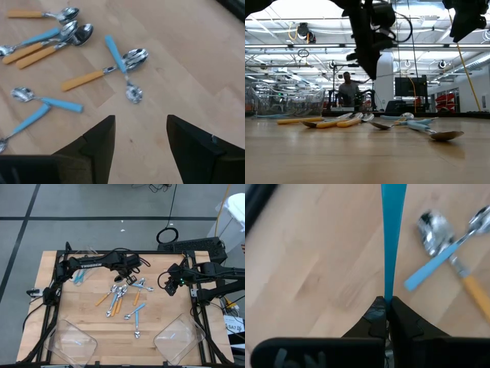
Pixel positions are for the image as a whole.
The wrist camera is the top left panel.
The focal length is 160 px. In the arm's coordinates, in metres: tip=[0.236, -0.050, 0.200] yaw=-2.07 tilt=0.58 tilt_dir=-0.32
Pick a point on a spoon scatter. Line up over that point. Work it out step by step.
Spoon scatter: pixel (81, 36)
Spot straight below the gripper: (143, 126)
Error right in the picture ≈ -0.126 m
Error up in the picture ≈ 0.184 m
Picture right, in the arm's axes = (cos(yaw), sin(yaw)) = (cos(-2.07), sin(-2.07)) = (-0.479, -0.878)
Picture up, in the arm's axes = (-sin(yaw), cos(yaw)) = (0.878, -0.479)
Move = error right × picture right + error up × picture up = -0.126 × (-0.479, -0.878) + 0.184 × (0.878, -0.479) = (0.222, 0.022) m
Target = tip + move = (0.236, -0.050) + (0.222, 0.022) = (0.458, -0.028) m
Length of the move = √(0.222² + 0.022²) = 0.223 m
Lined up to begin with (within 0.02 m)? 0.223 ≥ 0.02, so no
